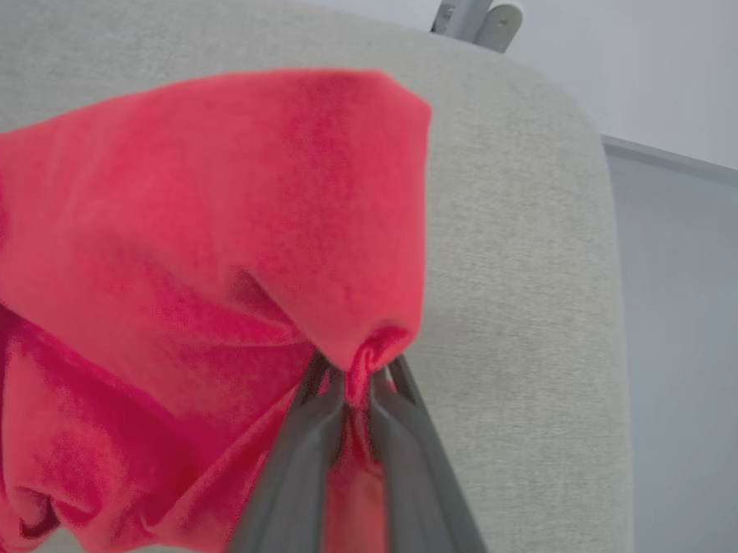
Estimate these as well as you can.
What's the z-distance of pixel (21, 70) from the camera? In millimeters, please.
226 mm
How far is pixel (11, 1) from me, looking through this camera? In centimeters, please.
24.3 cm
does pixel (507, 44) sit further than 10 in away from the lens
yep
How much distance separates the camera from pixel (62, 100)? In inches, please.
8.9 in
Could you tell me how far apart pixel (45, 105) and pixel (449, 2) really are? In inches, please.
15.8 in
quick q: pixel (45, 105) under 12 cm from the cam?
nope
